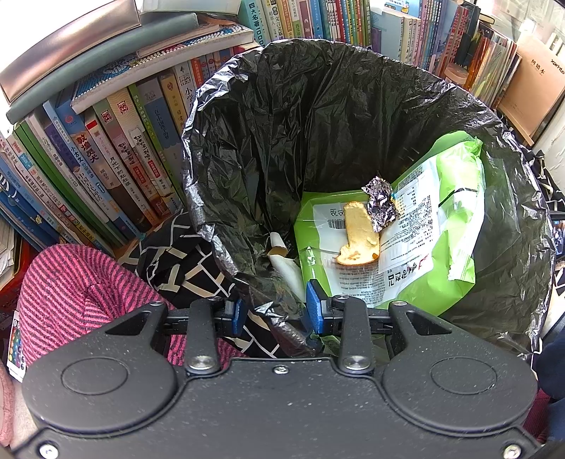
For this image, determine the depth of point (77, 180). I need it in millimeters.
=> 231 mm
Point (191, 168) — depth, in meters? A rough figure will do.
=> 0.11 m
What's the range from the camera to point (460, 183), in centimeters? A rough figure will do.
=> 19 cm
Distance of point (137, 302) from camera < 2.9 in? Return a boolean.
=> False
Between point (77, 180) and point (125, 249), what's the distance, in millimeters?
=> 145 mm
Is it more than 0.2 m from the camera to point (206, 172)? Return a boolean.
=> False
